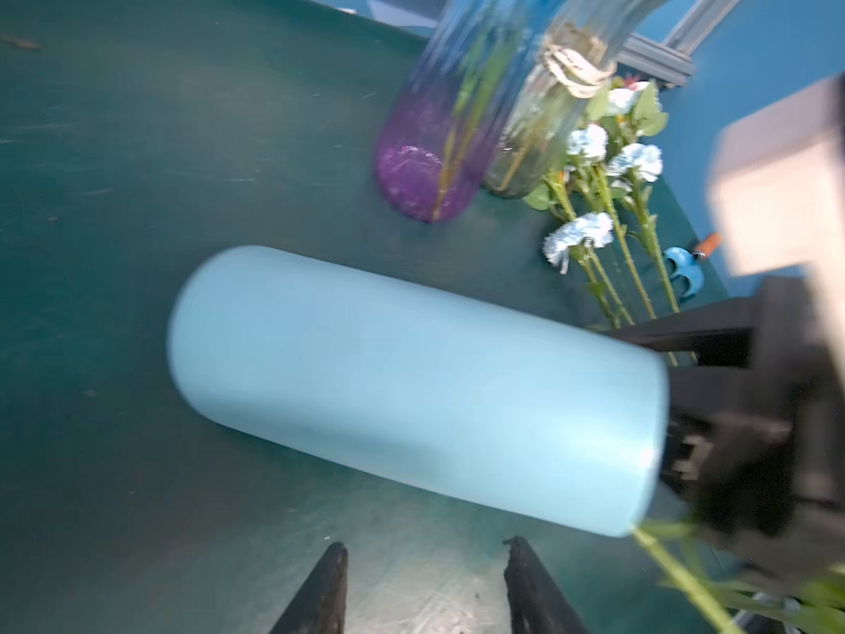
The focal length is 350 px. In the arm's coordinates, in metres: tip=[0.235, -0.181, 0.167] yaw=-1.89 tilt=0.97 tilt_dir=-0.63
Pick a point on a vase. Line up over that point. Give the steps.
Vase: at (410, 384)
Where the gripper would land: (327, 528)
Gap right in the image ≈ 0.002 m
Gap up in the image ≈ 0.047 m
Image right, in the arm's axes = (cos(yaw), sin(yaw)) = (cos(-1.89), sin(-1.89)) = (-0.314, -0.949)
Image up, in the arm's axes = (-sin(yaw), cos(yaw)) = (0.949, -0.314)
Move = gap right × image right + gap up × image up = 0.002 × (-0.314, -0.949) + 0.047 × (0.949, -0.314) = (0.044, -0.017) m
Goal = tip + move = (0.235, -0.181) + (0.044, -0.017) = (0.279, -0.198) m
Distance to move = √(0.044² + (-0.017)²) = 0.047 m
Lined up to begin with (within 0.02 m)? 0.047 ≥ 0.02, so no
